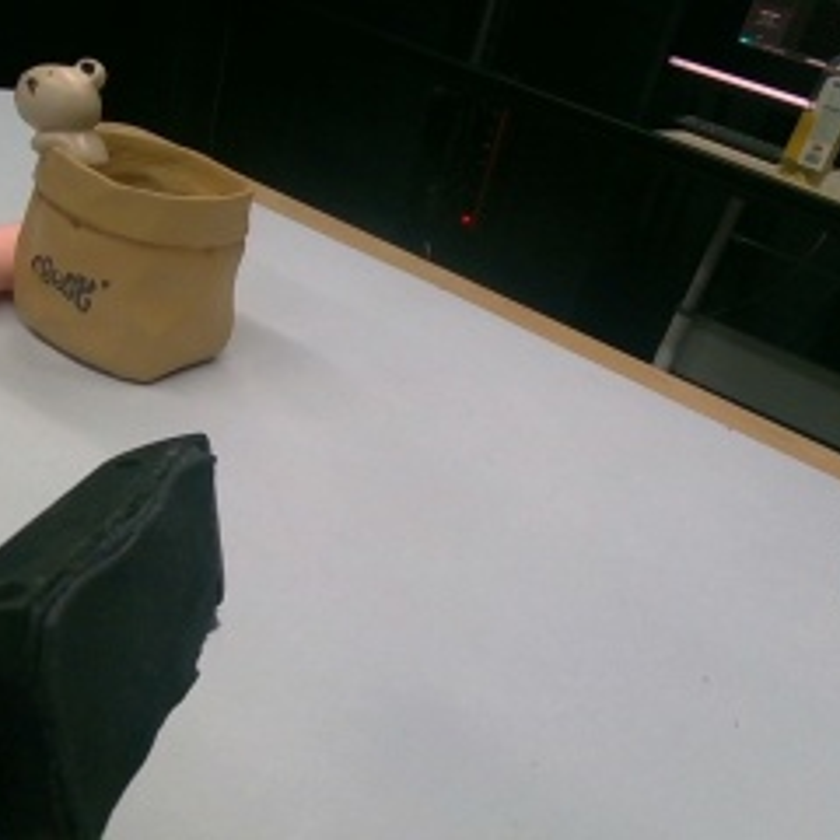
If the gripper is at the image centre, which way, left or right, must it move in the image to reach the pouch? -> Left
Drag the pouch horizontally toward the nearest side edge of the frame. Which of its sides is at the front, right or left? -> Left
